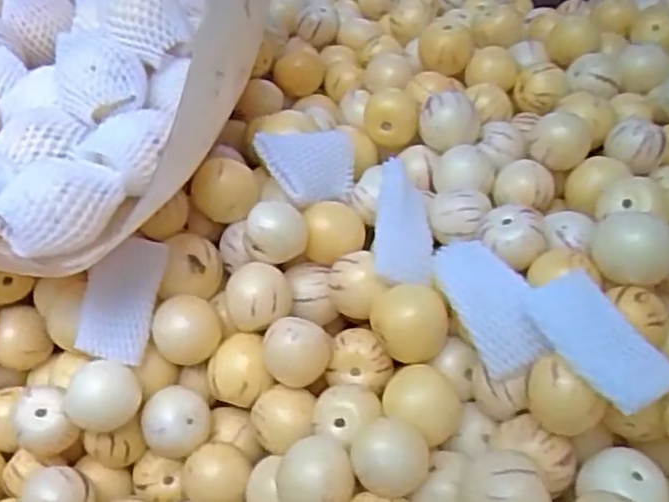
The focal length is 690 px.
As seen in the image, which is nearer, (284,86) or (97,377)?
(97,377)

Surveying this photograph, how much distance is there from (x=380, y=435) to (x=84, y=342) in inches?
9.76

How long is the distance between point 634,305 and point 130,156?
389 mm

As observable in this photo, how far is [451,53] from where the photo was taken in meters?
0.724

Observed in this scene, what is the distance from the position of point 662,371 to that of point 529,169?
9.33 inches

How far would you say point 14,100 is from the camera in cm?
58.5

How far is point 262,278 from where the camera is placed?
0.562 m

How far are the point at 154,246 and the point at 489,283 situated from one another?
0.899 feet

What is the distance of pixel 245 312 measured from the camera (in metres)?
0.556

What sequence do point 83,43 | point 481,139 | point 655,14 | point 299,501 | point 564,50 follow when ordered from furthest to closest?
point 655,14
point 564,50
point 481,139
point 83,43
point 299,501

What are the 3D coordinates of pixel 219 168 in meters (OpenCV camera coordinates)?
(-0.103, -0.073, 0.607)

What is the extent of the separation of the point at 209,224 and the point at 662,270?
0.374 meters

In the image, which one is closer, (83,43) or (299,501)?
(299,501)

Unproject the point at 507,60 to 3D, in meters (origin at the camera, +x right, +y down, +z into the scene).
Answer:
(0.181, -0.200, 0.727)

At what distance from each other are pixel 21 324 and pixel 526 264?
44.5 centimetres

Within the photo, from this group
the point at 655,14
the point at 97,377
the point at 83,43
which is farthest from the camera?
the point at 655,14

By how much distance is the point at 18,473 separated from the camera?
1.788ft

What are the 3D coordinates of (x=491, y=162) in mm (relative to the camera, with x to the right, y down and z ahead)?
(144, -81, 636)

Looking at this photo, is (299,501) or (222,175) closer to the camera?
(299,501)

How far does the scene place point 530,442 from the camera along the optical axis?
479 mm

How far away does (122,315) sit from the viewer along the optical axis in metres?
0.552

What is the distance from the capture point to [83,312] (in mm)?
556

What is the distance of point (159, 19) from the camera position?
58.9cm
